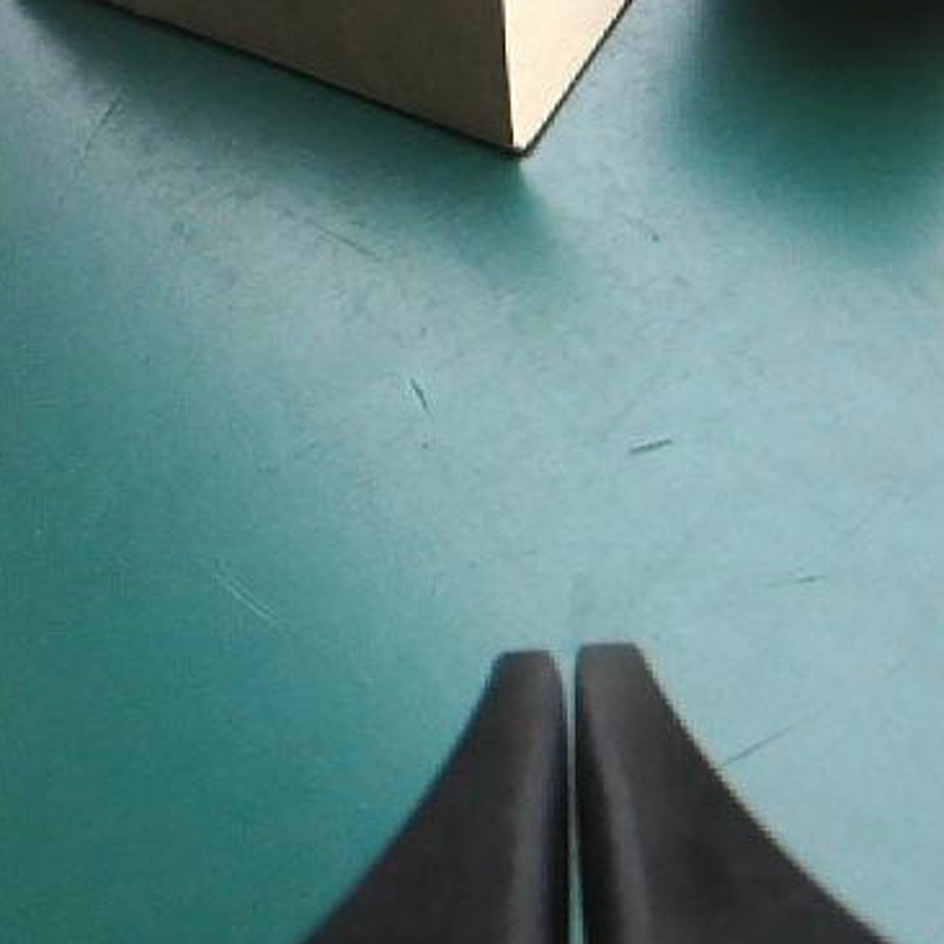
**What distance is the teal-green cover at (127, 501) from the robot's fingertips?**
approx. 17.8 cm

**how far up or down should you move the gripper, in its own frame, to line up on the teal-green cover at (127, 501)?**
down: 4.3 cm

